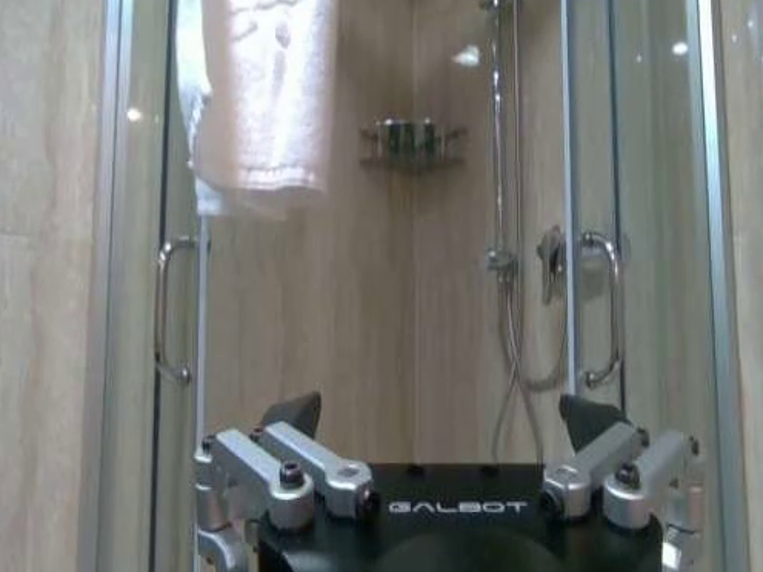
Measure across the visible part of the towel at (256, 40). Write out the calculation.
Physical size ≈ 15.5 cm
Opposite edges: (177, 38), (336, 42)
Apparent size = √((336 − 177)² + (42 − 38)²) = 159 px
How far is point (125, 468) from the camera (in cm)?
100.9
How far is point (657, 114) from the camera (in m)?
1.026
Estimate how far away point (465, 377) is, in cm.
137.7
